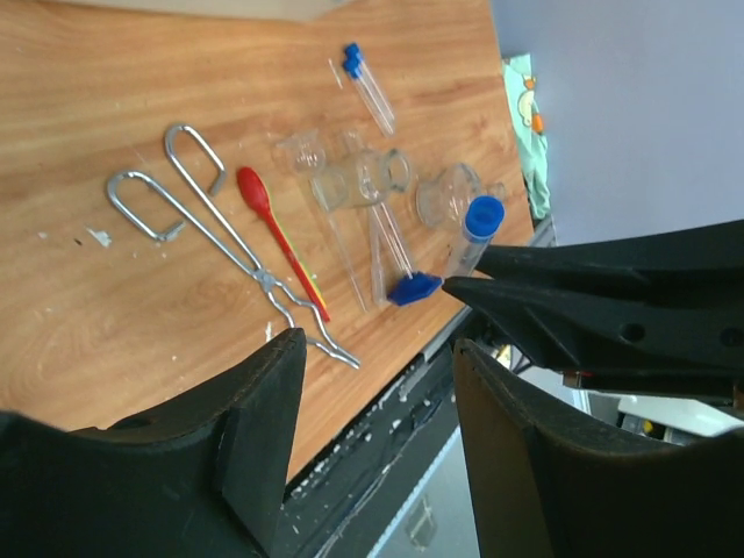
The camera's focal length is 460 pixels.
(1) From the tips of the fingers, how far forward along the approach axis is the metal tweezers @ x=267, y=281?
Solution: Roughly 14.1 centimetres
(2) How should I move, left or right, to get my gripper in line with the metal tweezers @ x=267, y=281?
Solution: Left
